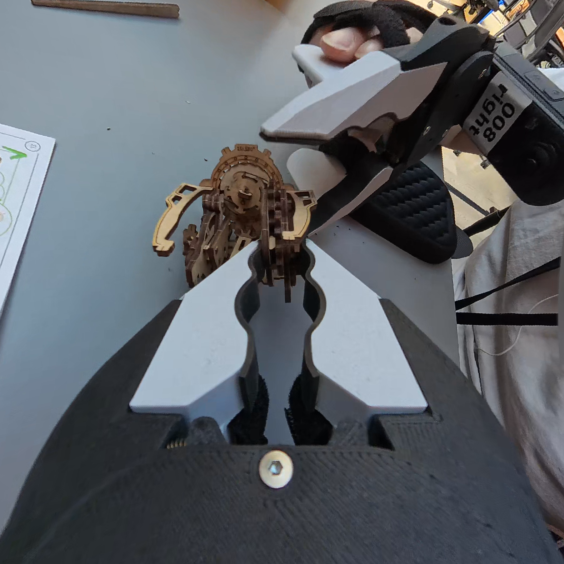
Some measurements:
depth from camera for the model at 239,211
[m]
Somewhere near 0.138 m.
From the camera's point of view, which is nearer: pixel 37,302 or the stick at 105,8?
That's pixel 37,302.
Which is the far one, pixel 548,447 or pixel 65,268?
Pixel 548,447 is further away.
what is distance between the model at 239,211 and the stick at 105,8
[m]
0.208 m or so.
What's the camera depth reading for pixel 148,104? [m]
Approximately 0.199 m.
